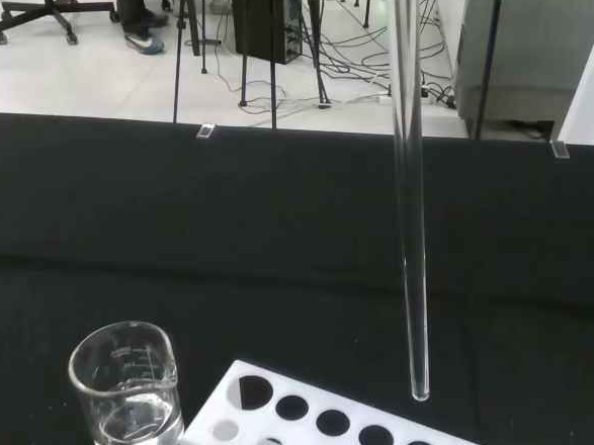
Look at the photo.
Which one is deeper in the image, the point at [576, 339] or the white test tube rack seen at [323, 427]? point at [576, 339]
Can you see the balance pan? Nope.
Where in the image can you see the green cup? Not found.
